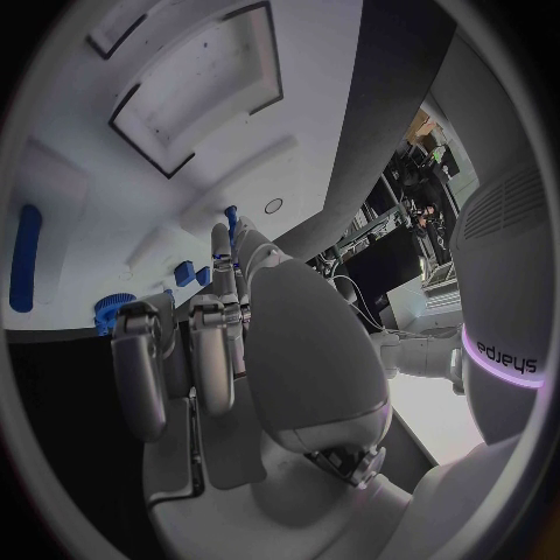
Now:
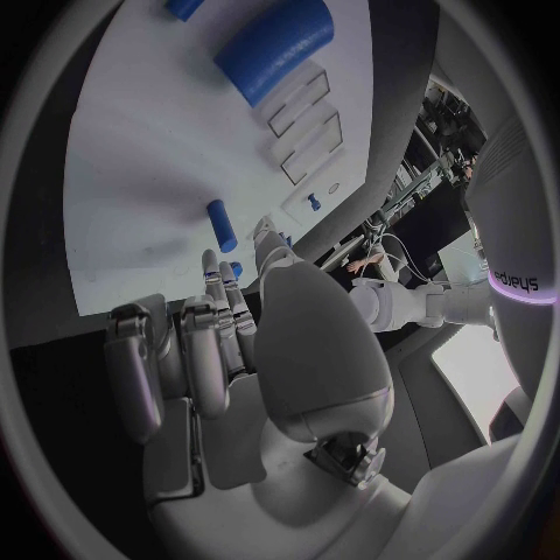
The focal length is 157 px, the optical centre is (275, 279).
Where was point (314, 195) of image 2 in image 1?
[236, 209]
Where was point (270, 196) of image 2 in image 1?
[150, 200]
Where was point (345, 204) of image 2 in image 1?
[295, 234]
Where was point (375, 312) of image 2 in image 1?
hidden
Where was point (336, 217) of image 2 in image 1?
[282, 248]
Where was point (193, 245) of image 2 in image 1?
[46, 266]
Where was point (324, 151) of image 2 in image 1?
[244, 114]
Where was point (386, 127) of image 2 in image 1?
[363, 138]
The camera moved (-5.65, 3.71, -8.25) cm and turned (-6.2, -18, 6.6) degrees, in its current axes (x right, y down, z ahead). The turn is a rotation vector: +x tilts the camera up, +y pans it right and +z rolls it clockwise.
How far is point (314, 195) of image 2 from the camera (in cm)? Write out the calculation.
Same point in image 1: (236, 209)
Lens distortion: too large to triangulate
Depth ≈ 22.8 cm
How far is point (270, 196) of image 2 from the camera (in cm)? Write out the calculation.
Same point in image 1: (150, 200)
Lens distortion: too large to triangulate
Depth ≈ 18.5 cm
